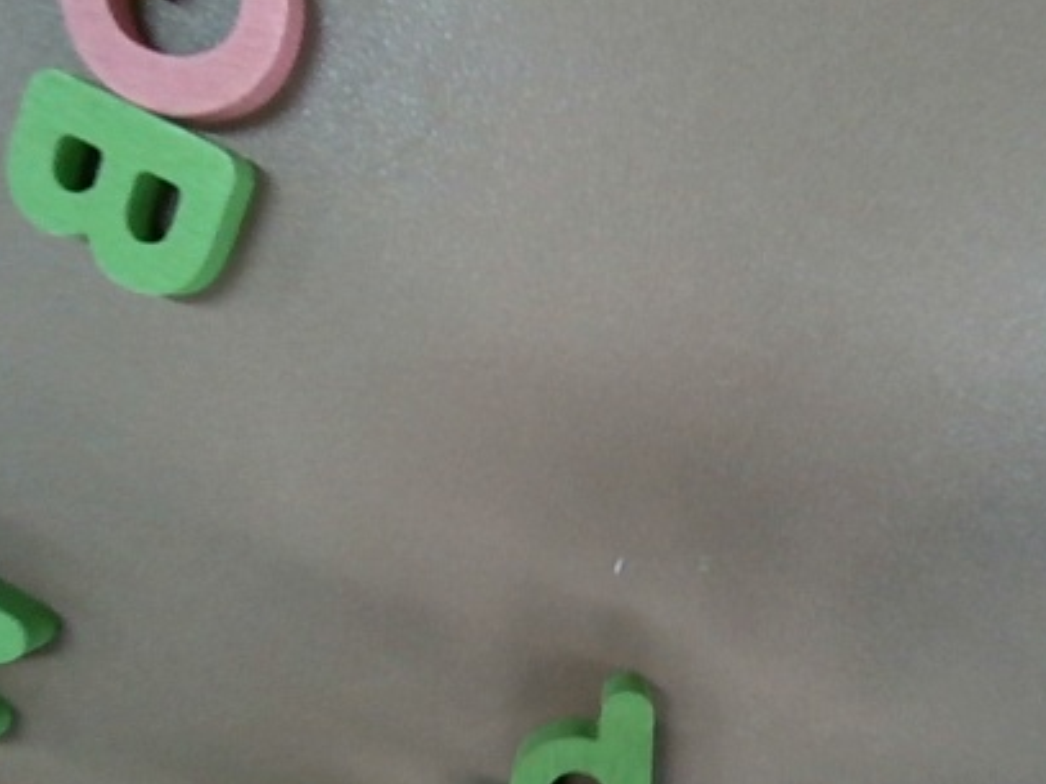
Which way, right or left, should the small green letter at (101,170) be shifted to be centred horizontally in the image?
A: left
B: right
B
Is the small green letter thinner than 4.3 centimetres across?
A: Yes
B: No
A
